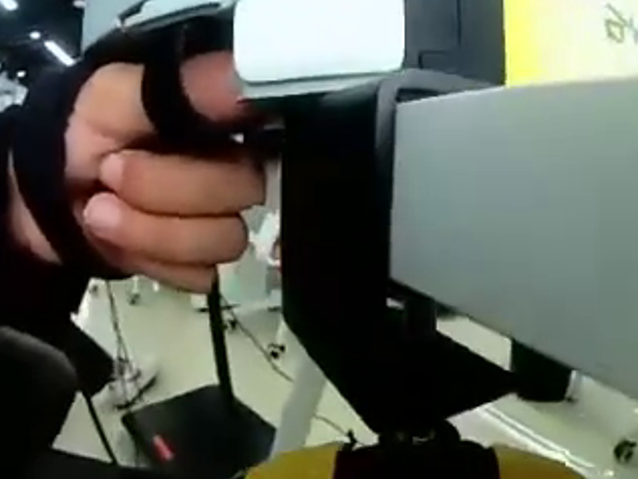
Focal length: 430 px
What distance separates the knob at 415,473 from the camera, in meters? 0.088 meters
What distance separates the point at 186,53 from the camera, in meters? 0.088 meters
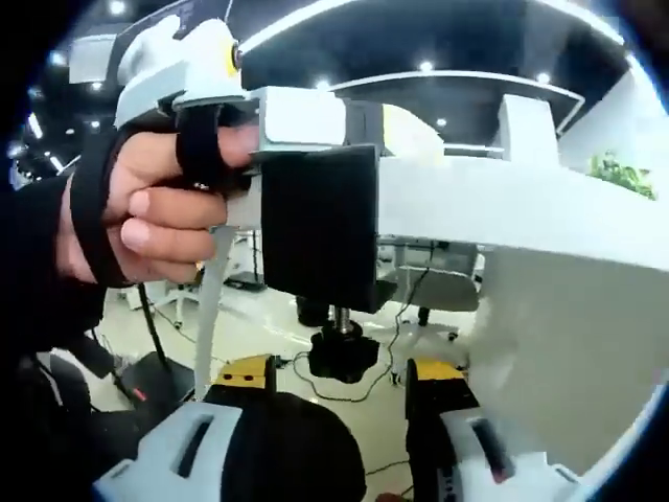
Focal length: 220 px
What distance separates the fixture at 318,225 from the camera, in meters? 0.074 meters
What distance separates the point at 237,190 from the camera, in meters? 0.094 meters
